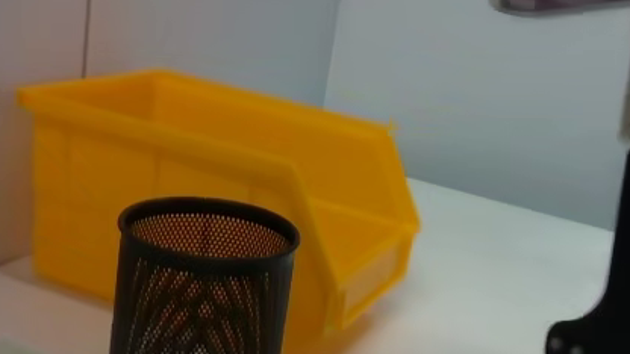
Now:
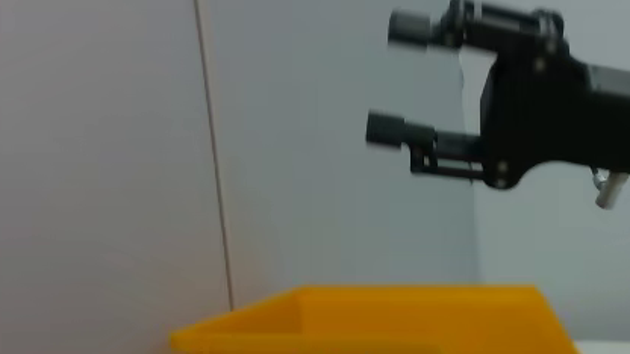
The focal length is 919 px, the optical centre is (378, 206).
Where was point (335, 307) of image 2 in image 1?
[190, 98]
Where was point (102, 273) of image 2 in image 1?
out of view
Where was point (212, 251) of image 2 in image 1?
[74, 12]
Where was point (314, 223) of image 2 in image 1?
[182, 5]
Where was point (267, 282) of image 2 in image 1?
[124, 55]
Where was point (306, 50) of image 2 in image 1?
out of view
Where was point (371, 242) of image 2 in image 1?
[234, 38]
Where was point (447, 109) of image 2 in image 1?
out of view
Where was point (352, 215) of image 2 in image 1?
[221, 6]
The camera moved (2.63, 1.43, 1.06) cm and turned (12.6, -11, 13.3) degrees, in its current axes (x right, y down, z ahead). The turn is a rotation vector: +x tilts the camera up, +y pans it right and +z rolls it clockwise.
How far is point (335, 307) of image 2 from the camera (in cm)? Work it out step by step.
Same point in image 1: (190, 98)
Lens distortion: small
With the camera's turn undone = (190, 98) rotated by (-12.6, 11, -13.3) degrees = (372, 325)
Shift in x = 372 - 335 = 37 px
Pixels from centre = 372 - 378 = -6 px
Depth = (focal length × move right - pixels from centre × move ahead) / shift = (919 × 2.63 - (-6) × 1.06) / 37 = (2416.97 - (-6.36)) / 37 = 2423.33 / 37 = 65.5 cm
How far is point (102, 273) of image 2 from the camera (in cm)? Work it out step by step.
Same point in image 1: out of view, so can't triangulate
Depth ≈ 53.3 cm
